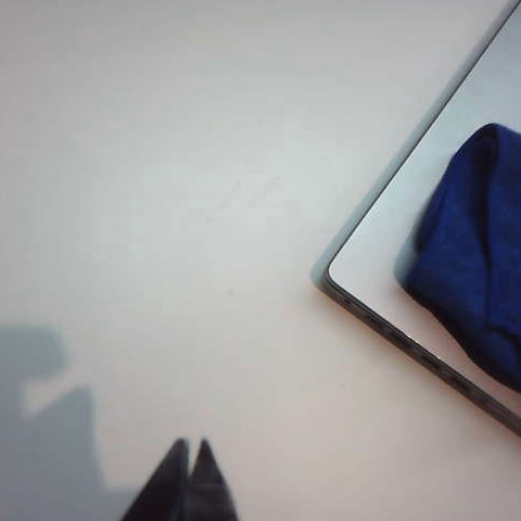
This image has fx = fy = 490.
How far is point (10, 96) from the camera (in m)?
0.34
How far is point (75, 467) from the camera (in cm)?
27.2
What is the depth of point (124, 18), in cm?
36.2
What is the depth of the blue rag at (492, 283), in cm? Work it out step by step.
True size: about 15.3 cm
Opposite edges: (492, 124), (492, 376)
Size in the image = 376 - 124 = 252 px
Depth = focal length * true size / size in the image = 490 * 15.3 / 252 = 29.8 cm
